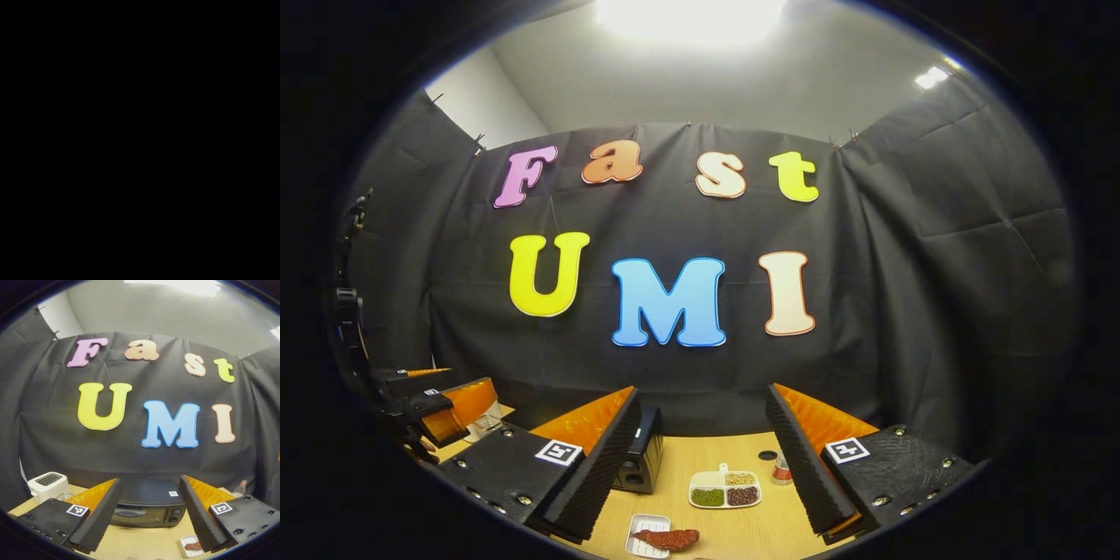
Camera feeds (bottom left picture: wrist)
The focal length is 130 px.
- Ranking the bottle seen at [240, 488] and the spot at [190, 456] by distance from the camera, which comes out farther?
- The spot at [190, 456]
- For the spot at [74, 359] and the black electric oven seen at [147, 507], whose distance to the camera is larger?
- The spot at [74, 359]
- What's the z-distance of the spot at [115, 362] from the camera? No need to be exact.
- About 30 inches
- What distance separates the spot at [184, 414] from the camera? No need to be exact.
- About 30 inches
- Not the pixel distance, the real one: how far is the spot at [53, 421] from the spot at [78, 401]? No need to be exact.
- About 9 inches
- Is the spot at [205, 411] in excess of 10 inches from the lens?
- Yes
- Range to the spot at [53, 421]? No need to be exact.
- About 27 inches
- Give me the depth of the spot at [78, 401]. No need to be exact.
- About 29 inches
